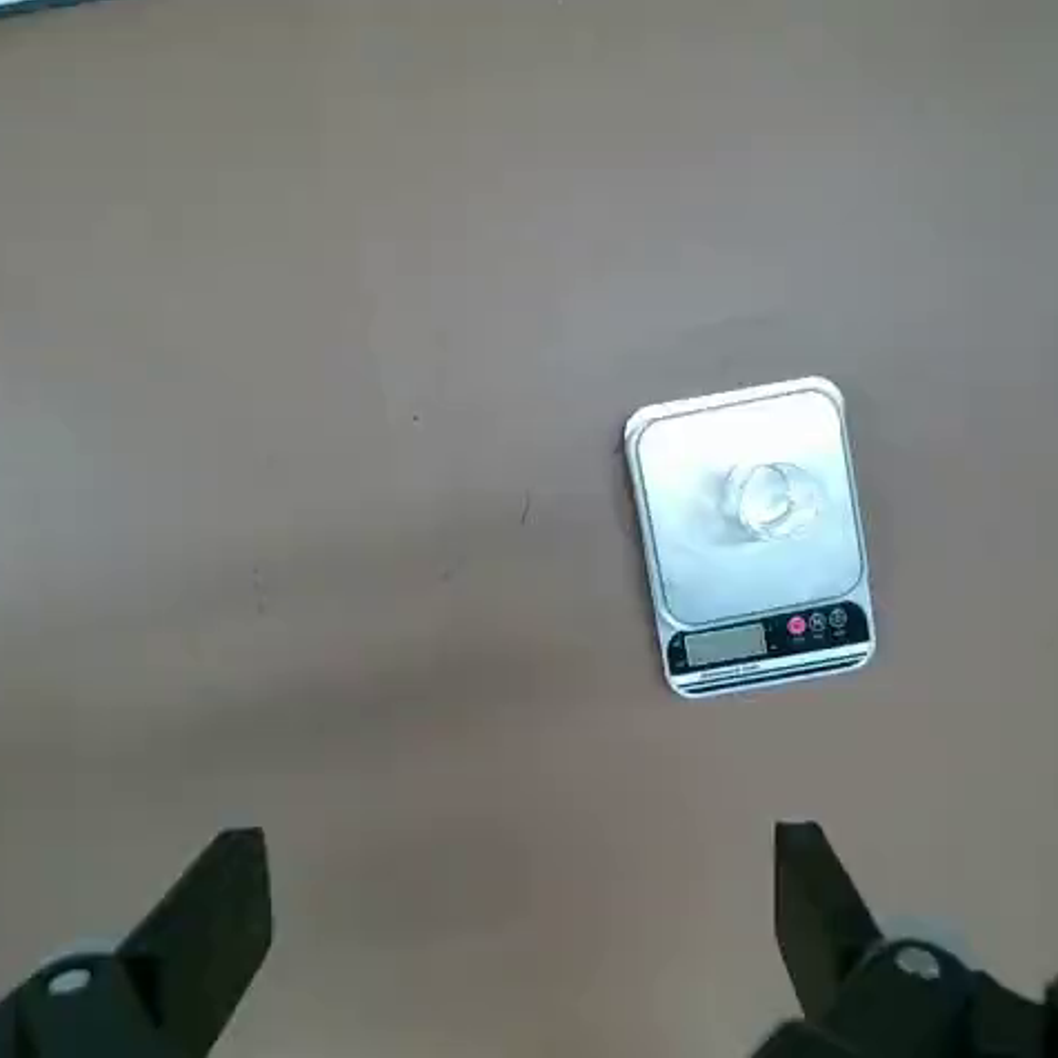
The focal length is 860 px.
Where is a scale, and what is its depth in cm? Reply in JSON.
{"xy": [743, 478], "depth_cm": 56.0}
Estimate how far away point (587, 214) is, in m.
0.576
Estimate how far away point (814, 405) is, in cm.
55.8
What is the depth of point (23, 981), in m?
0.634
